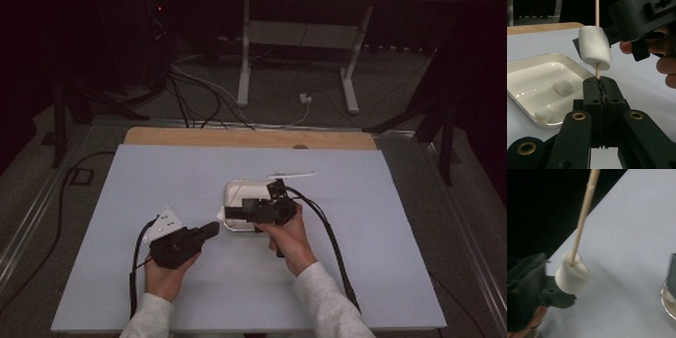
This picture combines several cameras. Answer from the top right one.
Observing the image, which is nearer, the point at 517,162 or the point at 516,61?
the point at 517,162

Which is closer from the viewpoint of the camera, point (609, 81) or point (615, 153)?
point (609, 81)

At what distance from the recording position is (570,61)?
12.86 inches

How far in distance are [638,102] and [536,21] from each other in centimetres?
209.0

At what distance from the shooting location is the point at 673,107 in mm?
334

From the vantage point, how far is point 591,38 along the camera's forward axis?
0.142 m

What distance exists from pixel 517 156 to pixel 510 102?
0.636 ft

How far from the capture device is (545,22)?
83.02 inches

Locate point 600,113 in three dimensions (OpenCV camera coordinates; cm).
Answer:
(0.4, 1.4, 7.9)

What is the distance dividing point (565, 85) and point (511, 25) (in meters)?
1.629

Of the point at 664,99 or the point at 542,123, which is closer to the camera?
the point at 542,123

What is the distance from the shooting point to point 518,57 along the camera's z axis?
0.316 m

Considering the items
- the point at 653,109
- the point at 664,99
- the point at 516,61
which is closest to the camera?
the point at 516,61

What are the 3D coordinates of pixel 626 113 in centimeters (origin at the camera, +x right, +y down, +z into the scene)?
(1.6, 1.4, 7.6)

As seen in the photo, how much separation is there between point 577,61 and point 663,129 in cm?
21.9

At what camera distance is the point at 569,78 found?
0.303 metres

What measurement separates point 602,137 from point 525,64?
0.812 feet

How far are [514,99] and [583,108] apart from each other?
0.159m

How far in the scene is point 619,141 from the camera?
8.0 centimetres

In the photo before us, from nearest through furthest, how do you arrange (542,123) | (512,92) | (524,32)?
1. (542,123)
2. (512,92)
3. (524,32)

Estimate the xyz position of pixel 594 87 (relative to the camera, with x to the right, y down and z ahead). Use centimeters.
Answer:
(0.1, 0.2, 9.6)

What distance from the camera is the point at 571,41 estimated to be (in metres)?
0.455

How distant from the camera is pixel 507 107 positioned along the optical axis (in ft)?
0.702
